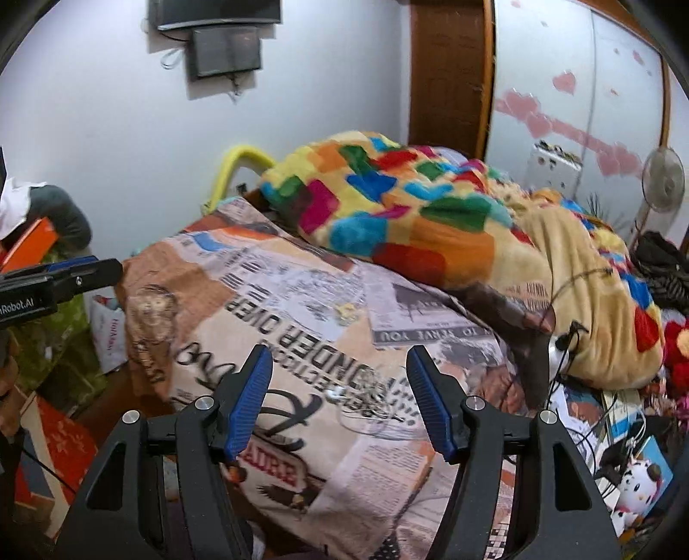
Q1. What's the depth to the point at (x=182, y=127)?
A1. 0.956 m

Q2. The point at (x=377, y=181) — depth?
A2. 0.780 m

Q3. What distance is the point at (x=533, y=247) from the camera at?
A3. 0.472 m

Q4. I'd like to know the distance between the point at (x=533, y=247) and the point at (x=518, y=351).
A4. 0.244 m

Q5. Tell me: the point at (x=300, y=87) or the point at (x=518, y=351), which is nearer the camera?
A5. the point at (x=518, y=351)

